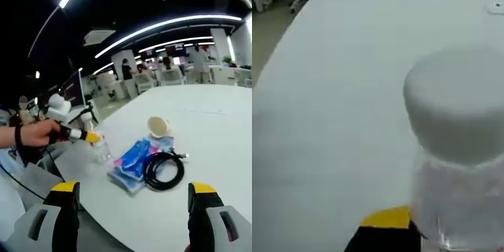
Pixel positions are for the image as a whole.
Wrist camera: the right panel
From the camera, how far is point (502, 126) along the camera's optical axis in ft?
0.169

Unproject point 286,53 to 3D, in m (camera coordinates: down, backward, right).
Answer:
(-0.130, -0.423, -0.192)

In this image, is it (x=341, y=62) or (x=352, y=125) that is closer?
(x=352, y=125)

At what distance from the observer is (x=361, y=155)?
0.257 m

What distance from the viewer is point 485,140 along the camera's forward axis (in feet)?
0.180

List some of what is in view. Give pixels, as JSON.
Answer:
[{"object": "clear plastic bottle", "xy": [470, 173]}]

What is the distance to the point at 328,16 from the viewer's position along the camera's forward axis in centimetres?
47.5

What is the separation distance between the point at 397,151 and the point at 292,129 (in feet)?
0.499

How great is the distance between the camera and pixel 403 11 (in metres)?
0.427

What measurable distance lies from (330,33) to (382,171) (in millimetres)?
304

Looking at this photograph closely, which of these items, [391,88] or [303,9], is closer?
[391,88]

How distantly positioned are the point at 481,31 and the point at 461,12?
0.253ft

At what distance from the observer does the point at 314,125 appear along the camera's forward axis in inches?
11.76

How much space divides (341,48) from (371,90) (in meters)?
0.125

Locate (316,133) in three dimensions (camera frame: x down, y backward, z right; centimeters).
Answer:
(1.1, -28.9, -8.0)

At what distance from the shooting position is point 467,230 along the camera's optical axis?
0.232 ft

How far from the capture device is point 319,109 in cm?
31.2

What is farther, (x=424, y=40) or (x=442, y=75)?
(x=424, y=40)
